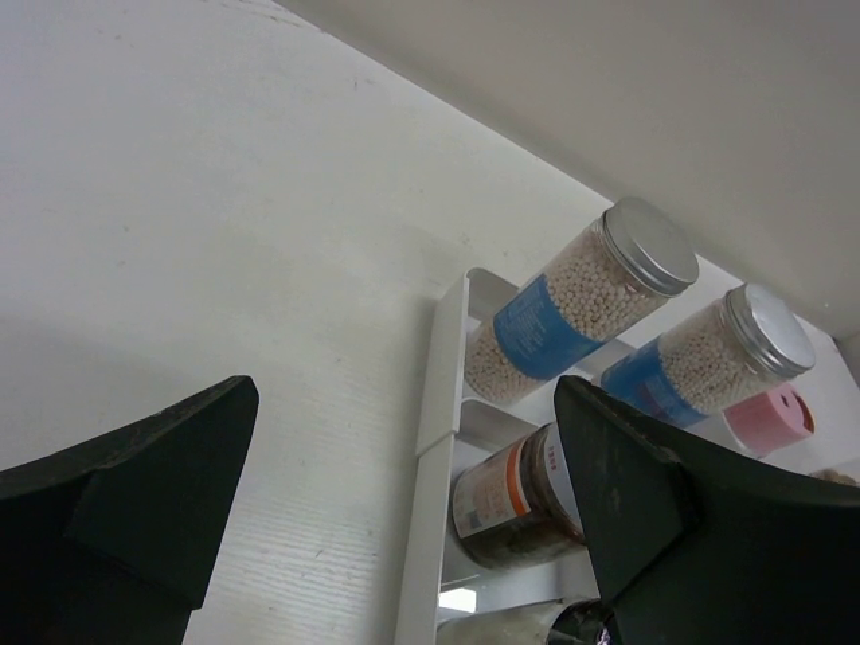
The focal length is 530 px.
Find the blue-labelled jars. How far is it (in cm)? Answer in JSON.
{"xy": [578, 303], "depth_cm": 28.3}
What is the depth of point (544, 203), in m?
0.56
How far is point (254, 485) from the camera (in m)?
0.25
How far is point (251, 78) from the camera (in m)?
0.42
